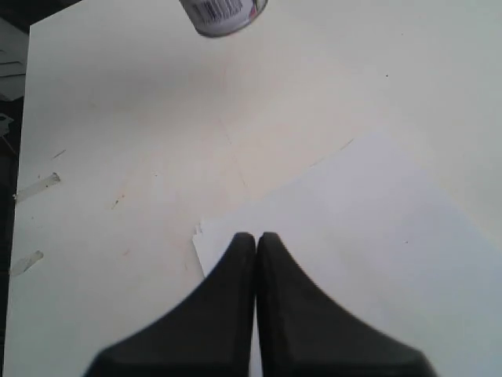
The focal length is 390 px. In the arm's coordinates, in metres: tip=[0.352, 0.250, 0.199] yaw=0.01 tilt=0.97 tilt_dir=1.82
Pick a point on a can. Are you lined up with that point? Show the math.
Can: pixel (216, 19)
Spot straight below the gripper: (336, 366)
Offset right in the picture ~ -0.058 m
Offset up in the picture ~ 0.256 m
Picture right, in the arm's axes = (cos(yaw), sin(yaw)) = (cos(0.01), sin(0.01)) = (1.000, 0.010)
Picture up, in the arm's axes = (-sin(yaw), cos(yaw)) = (-0.010, 1.000)
Move = offset right * picture right + offset up * picture up = -0.058 * (1.000, 0.010) + 0.256 * (-0.010, 1.000) = (-0.061, 0.255) m
Target = tip + move = (0.352, 0.250) + (-0.061, 0.255) = (0.291, 0.505) m
Length of the move = sqrt((-0.061)**2 + 0.255**2) = 0.262 m
Lined up (within 0.02 m)? 0.262 >= 0.02, so no
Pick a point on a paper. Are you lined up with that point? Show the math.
Paper: pixel (379, 237)
Spot straight below the gripper: (336, 366)
Offset right in the picture ~ 0.047 m
Offset up in the picture ~ 0.100 m
Picture right, in the arm's axes = (cos(yaw), sin(yaw)) = (cos(0.01), sin(0.01)) = (1.000, 0.010)
Picture up, in the arm's axes = (-sin(yaw), cos(yaw)) = (-0.010, 1.000)
Move = offset right * picture right + offset up * picture up = 0.047 * (1.000, 0.010) + 0.100 * (-0.010, 1.000) = (0.046, 0.100) m
Target = tip + move = (0.352, 0.250) + (0.046, 0.100) = (0.398, 0.350) m
Length of the move = sqrt(0.046**2 + 0.100**2) = 0.110 m
Lined up (within 0.02 m)? 0.110 >= 0.02, so no
